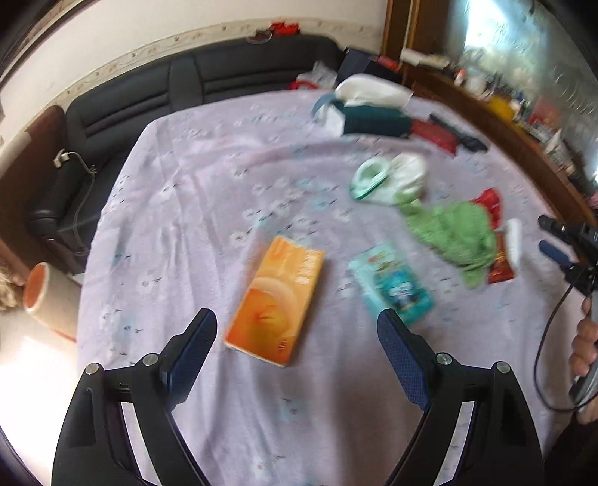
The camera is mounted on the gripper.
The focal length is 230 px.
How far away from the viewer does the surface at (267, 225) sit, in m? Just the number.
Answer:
0.236
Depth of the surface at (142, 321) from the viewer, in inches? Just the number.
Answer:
6.7
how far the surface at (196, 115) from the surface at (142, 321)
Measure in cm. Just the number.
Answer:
43.4
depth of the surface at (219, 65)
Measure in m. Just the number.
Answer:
0.881
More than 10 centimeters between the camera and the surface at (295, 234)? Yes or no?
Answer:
Yes
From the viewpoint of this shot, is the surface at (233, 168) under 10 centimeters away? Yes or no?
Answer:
No
